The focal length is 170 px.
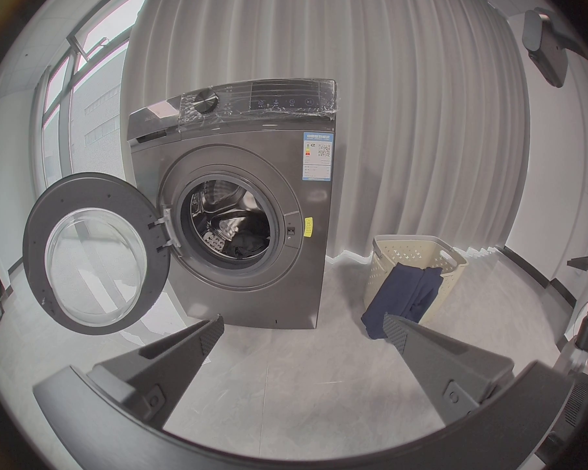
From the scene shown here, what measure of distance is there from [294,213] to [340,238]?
0.73m

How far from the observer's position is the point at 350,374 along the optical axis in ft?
1.54

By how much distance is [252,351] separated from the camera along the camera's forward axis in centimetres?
56.8

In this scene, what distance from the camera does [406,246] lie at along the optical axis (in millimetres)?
697

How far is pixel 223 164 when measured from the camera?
384mm

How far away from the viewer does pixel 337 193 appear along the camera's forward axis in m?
0.93

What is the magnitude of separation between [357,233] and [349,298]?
0.47 m

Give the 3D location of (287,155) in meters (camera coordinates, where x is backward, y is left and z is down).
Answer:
(-0.360, 0.016, -0.179)

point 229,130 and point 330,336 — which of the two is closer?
point 229,130

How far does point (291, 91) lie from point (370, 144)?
2.404 ft

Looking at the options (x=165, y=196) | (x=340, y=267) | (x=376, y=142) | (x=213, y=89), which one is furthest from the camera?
(x=340, y=267)

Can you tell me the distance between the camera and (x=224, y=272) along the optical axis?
0.53 metres

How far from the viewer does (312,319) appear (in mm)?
608

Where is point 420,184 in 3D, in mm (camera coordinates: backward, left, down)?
(-890, -811, -323)

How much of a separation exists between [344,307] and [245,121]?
82.6 centimetres

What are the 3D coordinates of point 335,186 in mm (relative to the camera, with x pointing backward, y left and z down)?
(-924, -238, -278)

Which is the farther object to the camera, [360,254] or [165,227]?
[360,254]

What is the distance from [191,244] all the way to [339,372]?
2.212 ft

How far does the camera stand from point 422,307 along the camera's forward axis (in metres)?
0.45

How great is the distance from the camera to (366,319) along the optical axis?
1.948 ft

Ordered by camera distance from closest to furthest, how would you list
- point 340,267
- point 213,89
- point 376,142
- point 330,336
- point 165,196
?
1. point 213,89
2. point 165,196
3. point 330,336
4. point 376,142
5. point 340,267

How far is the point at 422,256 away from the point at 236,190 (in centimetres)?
93.7

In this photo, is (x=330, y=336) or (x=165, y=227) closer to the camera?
(x=165, y=227)
